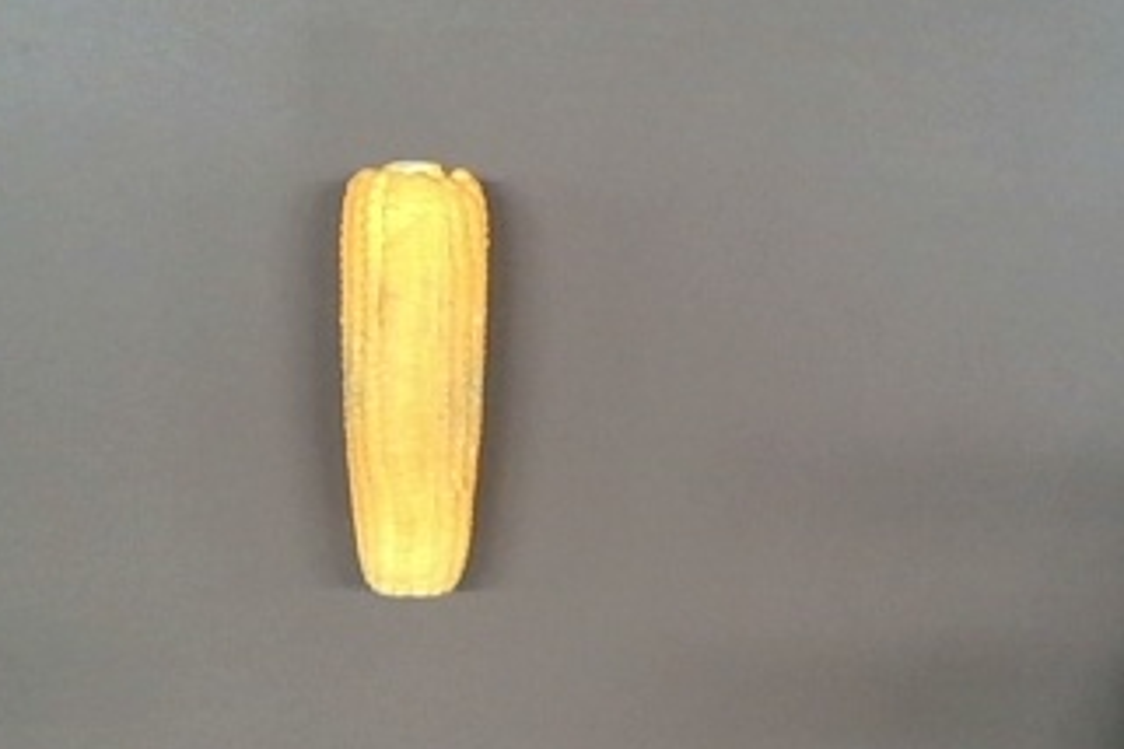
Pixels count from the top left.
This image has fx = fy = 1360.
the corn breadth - 4.8 cm.
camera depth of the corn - 45.7 cm.
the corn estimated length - 15.5 cm.
